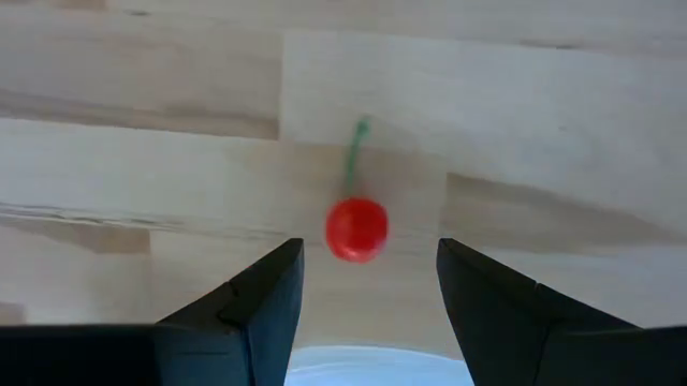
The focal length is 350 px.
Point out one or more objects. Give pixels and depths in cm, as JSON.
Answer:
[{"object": "red cherry", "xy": [356, 227], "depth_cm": 12.3}]

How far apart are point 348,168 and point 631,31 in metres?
0.109

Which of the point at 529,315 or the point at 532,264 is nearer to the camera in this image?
the point at 529,315

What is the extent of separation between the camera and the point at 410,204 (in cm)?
13.2

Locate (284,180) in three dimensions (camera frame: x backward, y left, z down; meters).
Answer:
(-0.131, 0.023, -0.006)

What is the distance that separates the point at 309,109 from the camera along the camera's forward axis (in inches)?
4.96

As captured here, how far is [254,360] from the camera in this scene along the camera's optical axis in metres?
0.062

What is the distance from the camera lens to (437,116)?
0.125m

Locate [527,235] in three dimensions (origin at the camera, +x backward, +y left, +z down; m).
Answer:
(-0.135, -0.071, 0.015)

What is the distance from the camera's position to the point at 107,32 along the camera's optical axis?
123 millimetres

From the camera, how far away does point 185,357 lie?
0.038m

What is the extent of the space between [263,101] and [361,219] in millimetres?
55

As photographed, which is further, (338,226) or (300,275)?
(338,226)

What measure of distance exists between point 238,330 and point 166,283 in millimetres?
104

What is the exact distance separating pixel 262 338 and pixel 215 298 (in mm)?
12

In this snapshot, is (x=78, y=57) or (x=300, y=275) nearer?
(x=300, y=275)

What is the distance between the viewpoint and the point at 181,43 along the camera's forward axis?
0.403 feet

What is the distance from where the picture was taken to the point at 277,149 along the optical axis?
0.129m
